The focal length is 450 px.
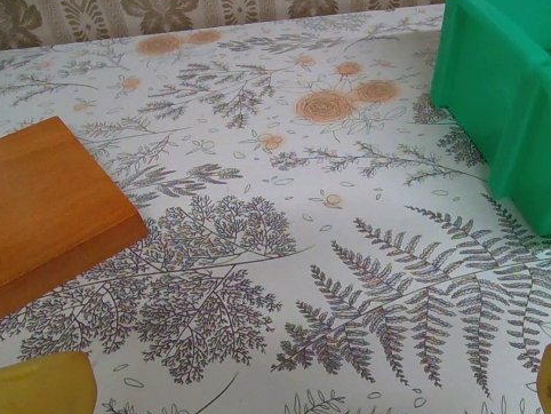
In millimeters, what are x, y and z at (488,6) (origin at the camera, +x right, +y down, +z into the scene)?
(110, -104, 221)

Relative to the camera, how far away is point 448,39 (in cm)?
25.8

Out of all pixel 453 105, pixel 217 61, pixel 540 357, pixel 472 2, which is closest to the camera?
pixel 540 357

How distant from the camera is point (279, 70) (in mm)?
353

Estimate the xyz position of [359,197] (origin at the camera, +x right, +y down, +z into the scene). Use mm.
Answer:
(47, -5, 244)

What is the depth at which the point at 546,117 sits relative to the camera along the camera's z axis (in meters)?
0.178

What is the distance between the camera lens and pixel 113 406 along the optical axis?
17.6cm

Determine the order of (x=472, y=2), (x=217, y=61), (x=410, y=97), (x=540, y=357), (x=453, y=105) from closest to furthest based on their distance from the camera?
(x=540, y=357) → (x=472, y=2) → (x=453, y=105) → (x=410, y=97) → (x=217, y=61)

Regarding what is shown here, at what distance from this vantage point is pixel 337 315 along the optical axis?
19.4 cm

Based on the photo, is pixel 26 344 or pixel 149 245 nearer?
pixel 26 344

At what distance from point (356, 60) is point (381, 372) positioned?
25.8 cm

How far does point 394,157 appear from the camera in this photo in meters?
0.265

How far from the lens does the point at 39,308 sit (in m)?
0.213

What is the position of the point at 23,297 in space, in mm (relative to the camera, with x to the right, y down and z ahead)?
(-116, 42, 212)

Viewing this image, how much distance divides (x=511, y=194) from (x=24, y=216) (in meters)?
0.252

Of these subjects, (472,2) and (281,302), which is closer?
(281,302)

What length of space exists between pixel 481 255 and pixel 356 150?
101 mm

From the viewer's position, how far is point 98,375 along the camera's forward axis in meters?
0.186

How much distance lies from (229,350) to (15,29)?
1.277 feet

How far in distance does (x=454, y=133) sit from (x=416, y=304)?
0.437 feet

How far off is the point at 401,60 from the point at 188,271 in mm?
243

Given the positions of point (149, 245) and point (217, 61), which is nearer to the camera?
point (149, 245)

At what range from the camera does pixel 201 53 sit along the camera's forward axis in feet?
1.264
